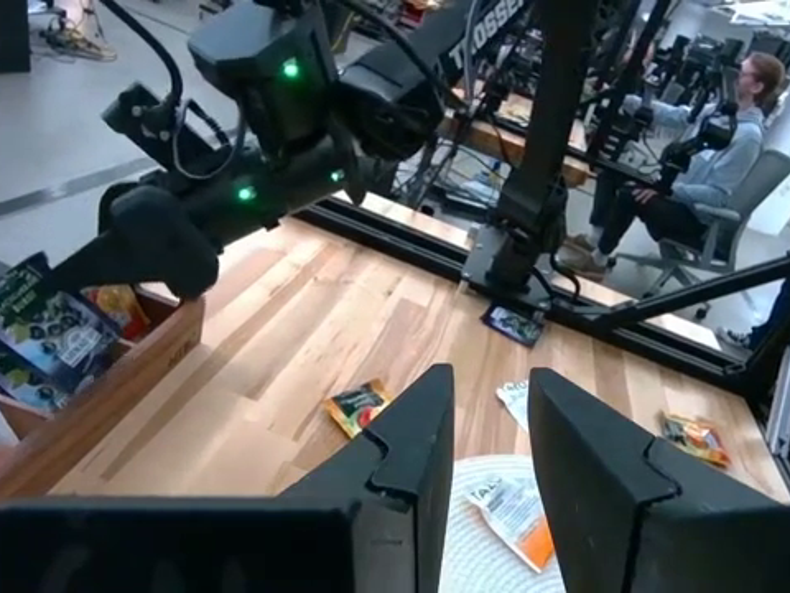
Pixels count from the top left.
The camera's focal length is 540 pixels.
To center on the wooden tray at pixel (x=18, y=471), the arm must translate left.
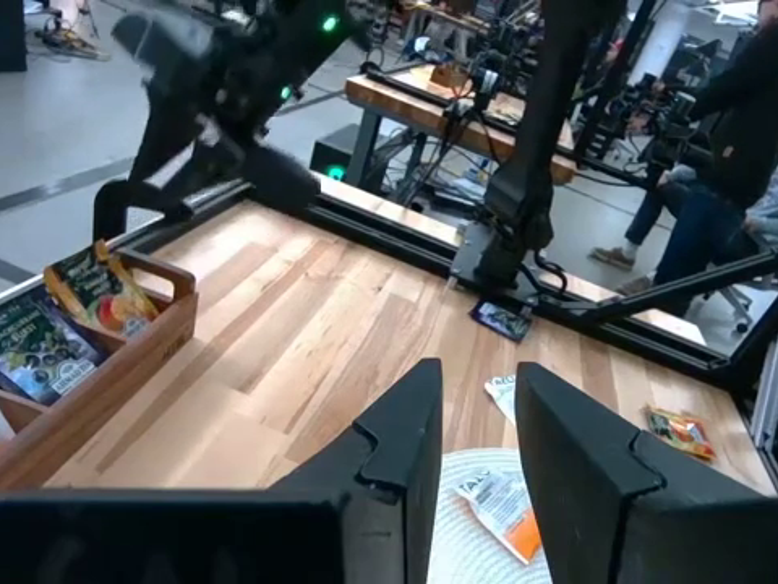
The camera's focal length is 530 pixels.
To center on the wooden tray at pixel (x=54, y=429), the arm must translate left.
